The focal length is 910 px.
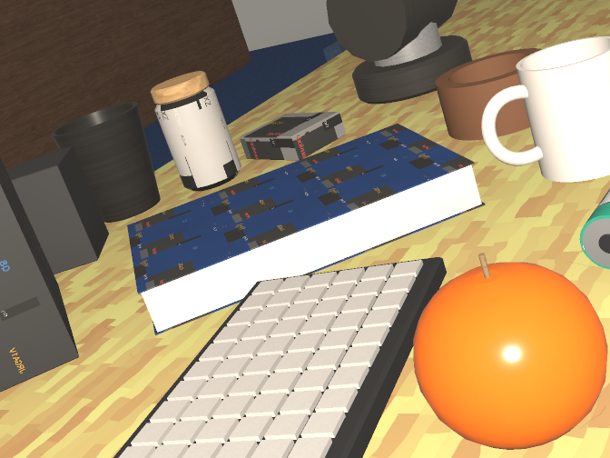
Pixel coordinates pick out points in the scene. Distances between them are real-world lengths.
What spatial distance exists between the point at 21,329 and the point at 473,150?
1.268 ft

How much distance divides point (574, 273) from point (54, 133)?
0.569 metres

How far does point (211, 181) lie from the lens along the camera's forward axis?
2.931 feet

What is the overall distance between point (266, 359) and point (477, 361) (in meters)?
0.168

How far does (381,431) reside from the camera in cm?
42.1

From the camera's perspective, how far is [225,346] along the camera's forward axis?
51.7 cm

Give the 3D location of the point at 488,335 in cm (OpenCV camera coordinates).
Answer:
(7.0, 4.1, 34.4)

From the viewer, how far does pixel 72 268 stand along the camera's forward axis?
2.634 feet

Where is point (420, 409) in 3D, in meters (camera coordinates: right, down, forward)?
(0.055, 0.085, 0.428)

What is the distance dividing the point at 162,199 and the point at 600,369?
2.078 ft

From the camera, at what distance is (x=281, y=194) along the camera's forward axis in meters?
0.696

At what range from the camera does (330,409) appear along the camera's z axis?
1.383 ft

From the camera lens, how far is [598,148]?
610 millimetres

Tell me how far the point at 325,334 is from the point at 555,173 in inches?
9.18

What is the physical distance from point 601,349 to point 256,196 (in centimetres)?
39.7

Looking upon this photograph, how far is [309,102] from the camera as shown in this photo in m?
1.132

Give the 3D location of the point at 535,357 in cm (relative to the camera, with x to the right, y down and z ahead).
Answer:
(8.6, 4.8, 33.9)

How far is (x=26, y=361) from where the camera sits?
23.74 inches
